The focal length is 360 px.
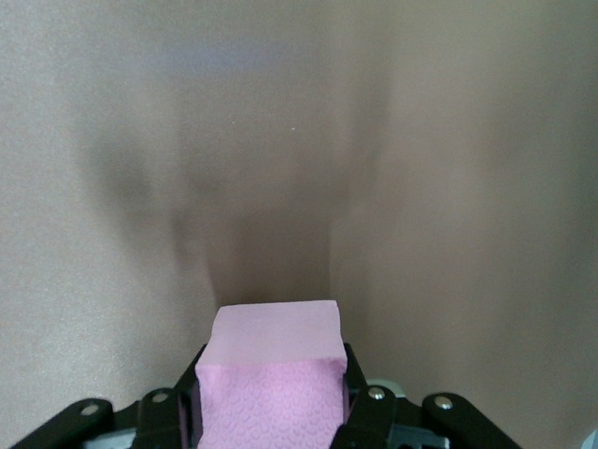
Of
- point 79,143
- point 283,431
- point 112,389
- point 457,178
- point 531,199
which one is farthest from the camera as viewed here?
point 531,199

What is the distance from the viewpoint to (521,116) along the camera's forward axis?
0.233 metres

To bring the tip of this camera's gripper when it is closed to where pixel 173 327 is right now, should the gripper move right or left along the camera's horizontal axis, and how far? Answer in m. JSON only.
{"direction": "left", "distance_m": 0.053}

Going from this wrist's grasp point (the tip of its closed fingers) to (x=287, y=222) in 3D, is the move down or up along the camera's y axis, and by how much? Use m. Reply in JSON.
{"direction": "up", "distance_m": 0.062}

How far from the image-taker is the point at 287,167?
0.597 ft

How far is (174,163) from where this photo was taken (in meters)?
0.162

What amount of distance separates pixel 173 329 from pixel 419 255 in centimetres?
15.1

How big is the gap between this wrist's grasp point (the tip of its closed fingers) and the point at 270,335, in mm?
22

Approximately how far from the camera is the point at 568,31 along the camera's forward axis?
0.751 ft

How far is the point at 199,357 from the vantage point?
5.45 inches

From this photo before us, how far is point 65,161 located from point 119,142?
2.2 centimetres

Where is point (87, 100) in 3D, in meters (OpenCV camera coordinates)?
(-0.086, -0.050, 0.143)

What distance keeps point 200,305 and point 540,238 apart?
251 mm

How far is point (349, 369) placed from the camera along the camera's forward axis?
0.131 m

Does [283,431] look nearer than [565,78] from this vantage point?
Yes

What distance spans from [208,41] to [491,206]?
20.2 centimetres

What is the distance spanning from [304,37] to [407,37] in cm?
5.9

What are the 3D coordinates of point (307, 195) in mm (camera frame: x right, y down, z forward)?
(3, -16, 190)

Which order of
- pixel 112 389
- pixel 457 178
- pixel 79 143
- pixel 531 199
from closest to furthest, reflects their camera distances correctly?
pixel 79 143, pixel 112 389, pixel 457 178, pixel 531 199

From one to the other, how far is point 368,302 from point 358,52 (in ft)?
0.465

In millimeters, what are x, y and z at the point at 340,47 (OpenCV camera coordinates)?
(19, -87, 176)

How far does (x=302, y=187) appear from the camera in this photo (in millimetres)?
188

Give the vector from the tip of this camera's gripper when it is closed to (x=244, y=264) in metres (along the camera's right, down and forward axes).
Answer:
(-0.018, -0.040, 0.022)

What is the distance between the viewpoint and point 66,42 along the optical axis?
0.136m

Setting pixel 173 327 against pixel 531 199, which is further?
pixel 531 199

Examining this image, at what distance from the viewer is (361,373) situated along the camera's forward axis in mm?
130

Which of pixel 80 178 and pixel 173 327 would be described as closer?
pixel 80 178
